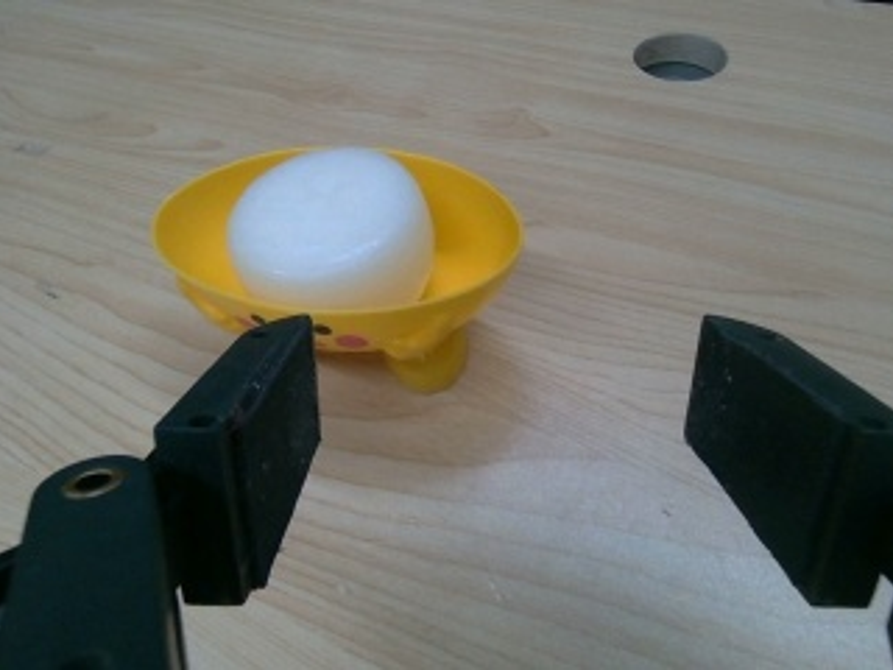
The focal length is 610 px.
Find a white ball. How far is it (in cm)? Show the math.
Position in the image: (330, 219)
Opposite edges: (230, 228), (431, 228)
Size in the image = 431 - 230 = 201 px
Actual size ~ 6.3 cm
Depth = focal length * actual size / size in the image = 610 * 6.3 / 201 = 19.1 cm
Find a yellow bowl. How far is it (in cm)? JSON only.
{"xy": [417, 333], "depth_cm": 18.3}
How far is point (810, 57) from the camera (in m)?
0.324
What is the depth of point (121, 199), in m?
0.308
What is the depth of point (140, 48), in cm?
40.4
